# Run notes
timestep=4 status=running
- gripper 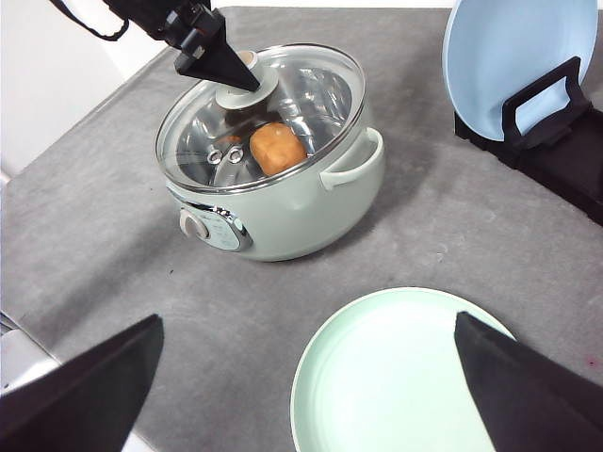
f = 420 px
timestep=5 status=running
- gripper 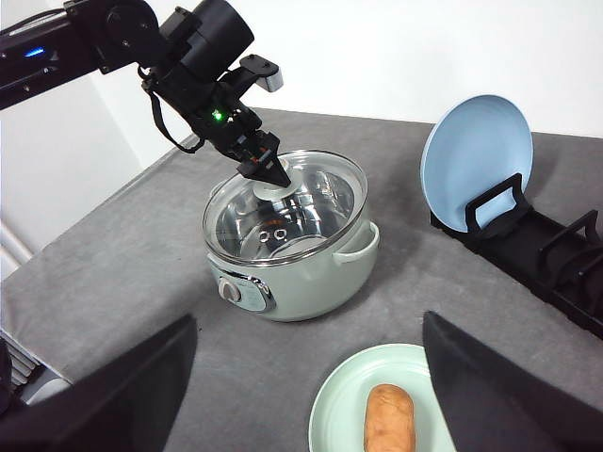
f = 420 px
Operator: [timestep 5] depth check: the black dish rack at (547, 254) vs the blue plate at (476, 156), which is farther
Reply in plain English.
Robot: The blue plate is farther.
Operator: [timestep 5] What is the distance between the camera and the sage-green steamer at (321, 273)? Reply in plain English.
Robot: 0.539 metres or so.
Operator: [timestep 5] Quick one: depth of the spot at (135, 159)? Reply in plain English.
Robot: I'd say 1.778 metres.
